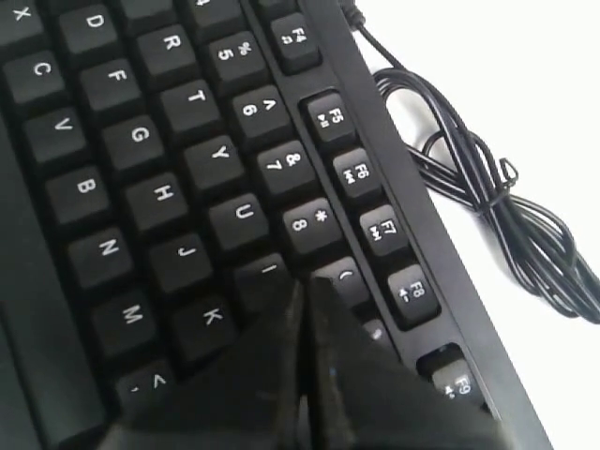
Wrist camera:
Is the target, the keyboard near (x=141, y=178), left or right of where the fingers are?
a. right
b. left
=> b
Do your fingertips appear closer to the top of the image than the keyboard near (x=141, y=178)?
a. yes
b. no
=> b
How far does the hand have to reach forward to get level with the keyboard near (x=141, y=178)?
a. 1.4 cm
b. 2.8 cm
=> b
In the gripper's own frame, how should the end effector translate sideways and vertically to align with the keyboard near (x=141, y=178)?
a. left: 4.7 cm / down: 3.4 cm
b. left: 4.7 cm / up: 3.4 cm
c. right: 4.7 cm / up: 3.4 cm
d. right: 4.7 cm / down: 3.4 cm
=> b
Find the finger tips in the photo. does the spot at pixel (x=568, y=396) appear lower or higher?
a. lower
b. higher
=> a
